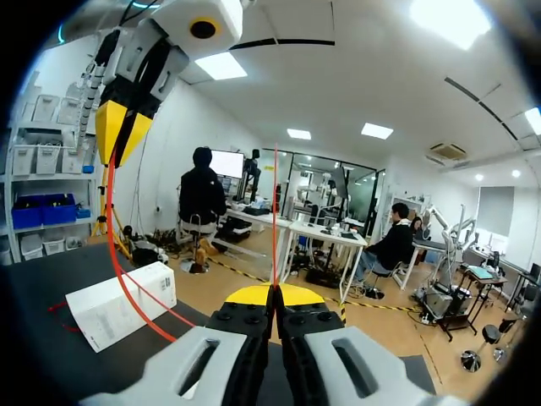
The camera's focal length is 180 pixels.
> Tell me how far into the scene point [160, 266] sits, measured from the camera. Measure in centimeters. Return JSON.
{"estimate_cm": 34.8}
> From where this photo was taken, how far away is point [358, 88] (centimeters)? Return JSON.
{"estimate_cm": 182.1}
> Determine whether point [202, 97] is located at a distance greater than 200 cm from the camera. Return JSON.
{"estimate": true}
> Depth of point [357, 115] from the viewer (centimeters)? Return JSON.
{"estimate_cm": 260.3}
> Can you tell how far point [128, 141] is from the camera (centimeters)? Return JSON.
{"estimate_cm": 9.6}
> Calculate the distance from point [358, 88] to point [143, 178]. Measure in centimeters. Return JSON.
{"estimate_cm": 325.2}
